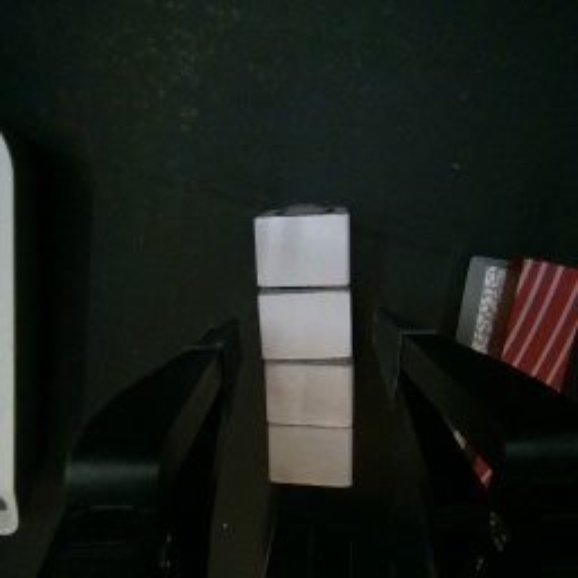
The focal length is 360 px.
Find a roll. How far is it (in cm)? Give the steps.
Position in the image: (305, 396)
Endpoints: (260, 348), (351, 345)
Apparent size = √((351 - 260)² + (348 - 345)²) = 91 px
True size ≈ 3.5 cm
Distance from the camera = focal length · true size / apparent size = 360 · 3.5 / 91 = 13.8 cm
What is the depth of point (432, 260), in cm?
16.4
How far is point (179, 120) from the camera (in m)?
0.172
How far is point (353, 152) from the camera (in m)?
0.163
